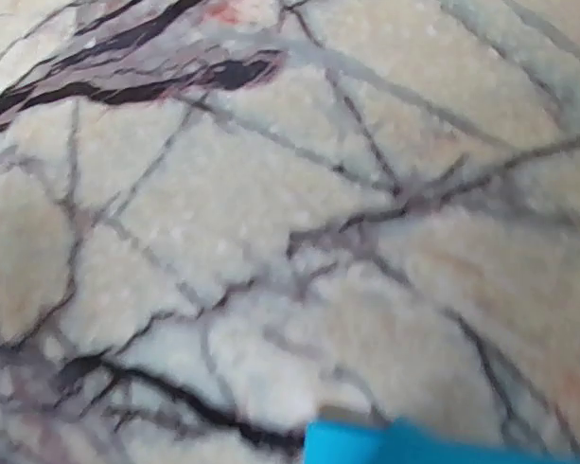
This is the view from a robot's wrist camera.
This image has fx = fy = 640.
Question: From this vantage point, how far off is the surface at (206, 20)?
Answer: I'd say 176 mm.

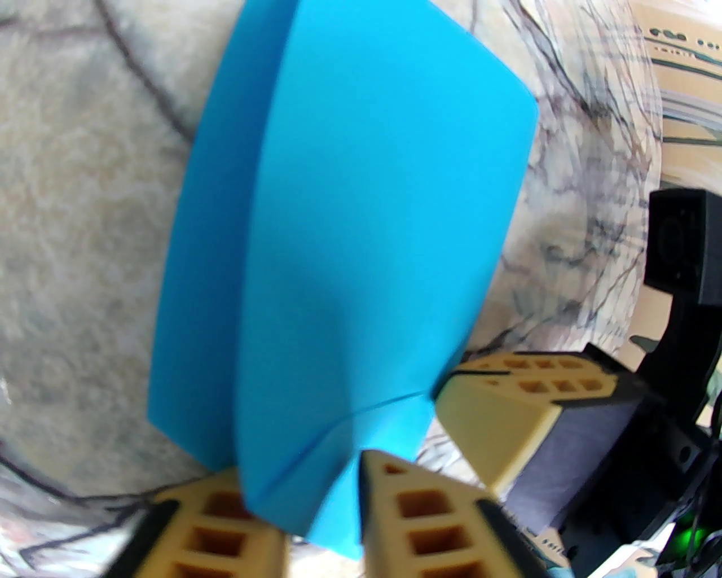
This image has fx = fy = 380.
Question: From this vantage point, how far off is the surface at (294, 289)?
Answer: I'd say 67 mm.

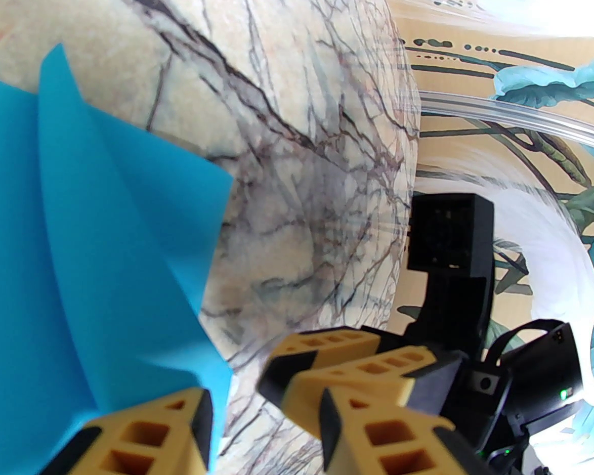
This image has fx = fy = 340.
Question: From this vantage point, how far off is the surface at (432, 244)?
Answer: I'd say 164 mm.

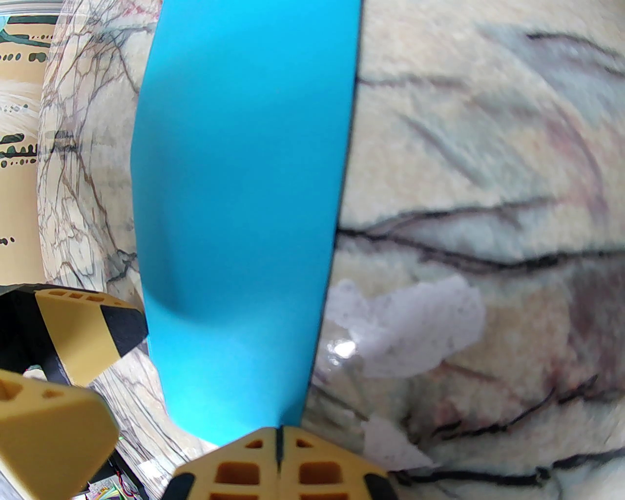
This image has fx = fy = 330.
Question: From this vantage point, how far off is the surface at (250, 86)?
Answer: I'd say 75 mm.

